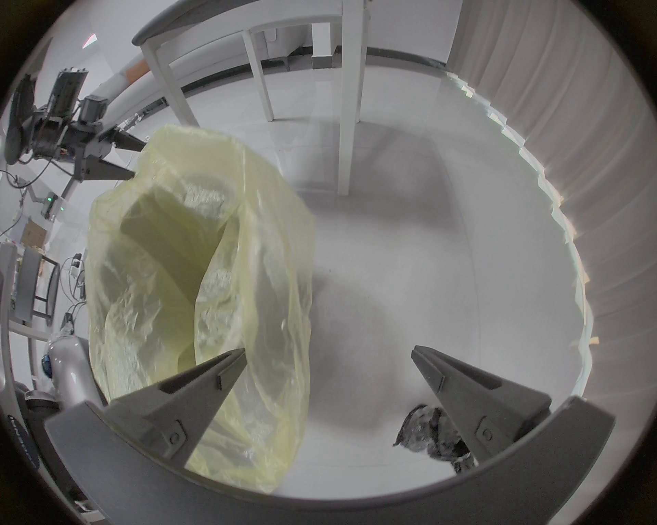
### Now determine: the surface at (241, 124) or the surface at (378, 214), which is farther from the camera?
the surface at (241, 124)

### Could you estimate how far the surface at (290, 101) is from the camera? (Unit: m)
0.63 metres

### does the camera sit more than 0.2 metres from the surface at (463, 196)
yes

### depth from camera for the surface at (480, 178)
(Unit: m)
0.44 metres

